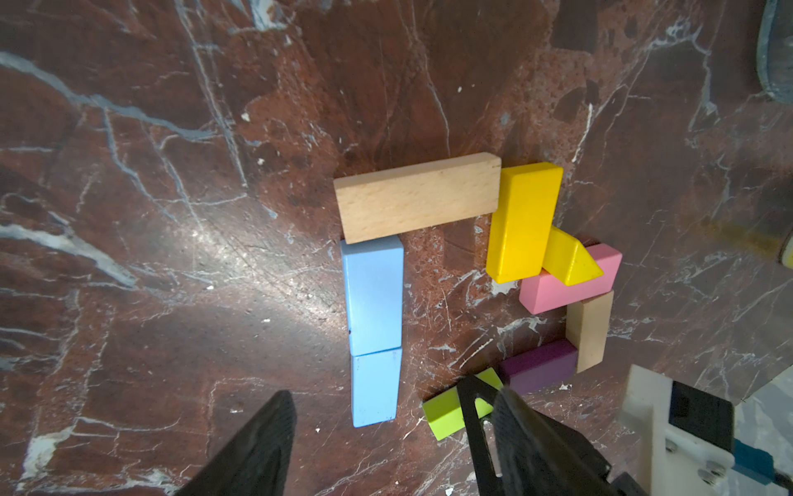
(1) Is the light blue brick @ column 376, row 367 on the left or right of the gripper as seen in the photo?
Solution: That's left.
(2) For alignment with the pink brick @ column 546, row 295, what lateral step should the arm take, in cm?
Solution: My estimate is 10 cm right.
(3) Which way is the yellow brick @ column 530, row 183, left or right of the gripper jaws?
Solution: Going by the photo, right.
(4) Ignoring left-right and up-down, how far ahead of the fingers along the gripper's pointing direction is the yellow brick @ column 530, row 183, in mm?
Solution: 72 mm ahead.
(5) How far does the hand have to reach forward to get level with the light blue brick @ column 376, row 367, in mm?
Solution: 53 mm from the fingertips.
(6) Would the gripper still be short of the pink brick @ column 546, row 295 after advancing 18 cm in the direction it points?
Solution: No
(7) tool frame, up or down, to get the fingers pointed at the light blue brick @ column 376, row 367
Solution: It's down in the gripper's frame.
